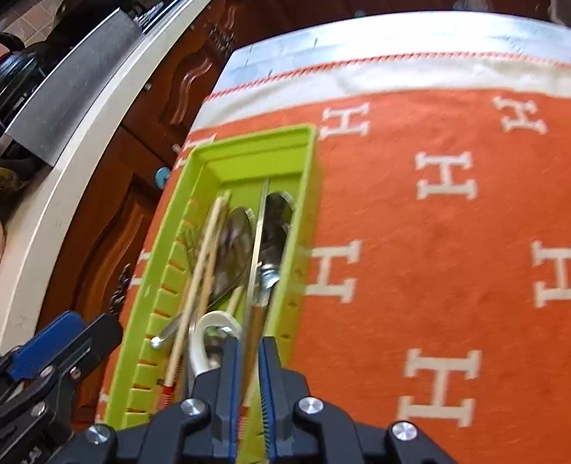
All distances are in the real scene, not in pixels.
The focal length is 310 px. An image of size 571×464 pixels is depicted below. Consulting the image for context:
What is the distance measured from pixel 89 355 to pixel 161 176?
1.296ft

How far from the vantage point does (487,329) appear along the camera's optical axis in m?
0.151

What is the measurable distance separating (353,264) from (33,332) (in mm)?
319

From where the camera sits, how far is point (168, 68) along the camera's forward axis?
18.83 inches

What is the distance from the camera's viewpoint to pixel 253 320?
0.193 metres

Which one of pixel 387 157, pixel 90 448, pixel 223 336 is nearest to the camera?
pixel 90 448

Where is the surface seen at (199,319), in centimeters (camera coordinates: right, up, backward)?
(-5.8, -5.9, -19.8)

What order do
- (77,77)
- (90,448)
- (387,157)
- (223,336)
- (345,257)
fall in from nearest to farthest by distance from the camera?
(90,448), (223,336), (345,257), (387,157), (77,77)

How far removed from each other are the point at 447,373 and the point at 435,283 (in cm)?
5.6

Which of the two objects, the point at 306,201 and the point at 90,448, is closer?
the point at 90,448

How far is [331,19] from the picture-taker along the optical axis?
0.893 meters

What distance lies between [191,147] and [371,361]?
0.302 m

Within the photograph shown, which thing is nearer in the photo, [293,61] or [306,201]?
[306,201]

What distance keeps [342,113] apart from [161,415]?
28.5cm

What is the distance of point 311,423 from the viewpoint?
0.070m

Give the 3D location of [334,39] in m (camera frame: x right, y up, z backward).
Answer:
(0.076, 0.270, -0.367)

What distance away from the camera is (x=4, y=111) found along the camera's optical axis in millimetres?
319

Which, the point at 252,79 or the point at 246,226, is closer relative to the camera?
the point at 246,226

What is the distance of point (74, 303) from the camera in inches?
11.91

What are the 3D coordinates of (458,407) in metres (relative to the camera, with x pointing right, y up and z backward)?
(0.104, -0.095, -0.135)

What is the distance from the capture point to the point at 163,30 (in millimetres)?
439

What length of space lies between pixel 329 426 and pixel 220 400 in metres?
0.032

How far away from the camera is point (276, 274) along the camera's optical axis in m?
0.204
